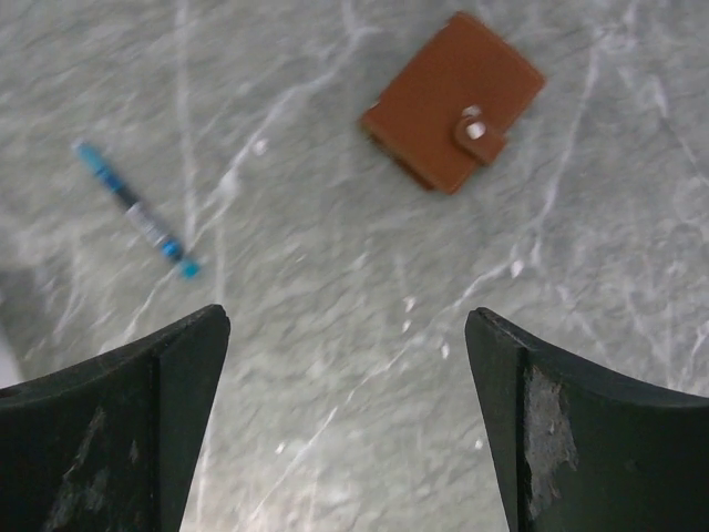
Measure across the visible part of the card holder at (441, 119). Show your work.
True size ~ 8.3 cm
Edges: (409, 64), (502, 148)
Size in the image = sqrt((502 - 409)**2 + (148 - 64)**2) = 125 px
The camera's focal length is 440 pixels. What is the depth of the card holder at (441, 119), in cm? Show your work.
Depth = focal length * true size / size in the image = 440 * 8.3 / 125 = 29.2 cm
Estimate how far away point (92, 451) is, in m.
0.08
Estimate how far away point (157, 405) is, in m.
0.10
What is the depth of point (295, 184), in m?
0.30
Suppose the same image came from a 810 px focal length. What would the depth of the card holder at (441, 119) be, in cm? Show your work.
Depth = focal length * true size / size in the image = 810 * 8.3 / 125 = 53.8 cm
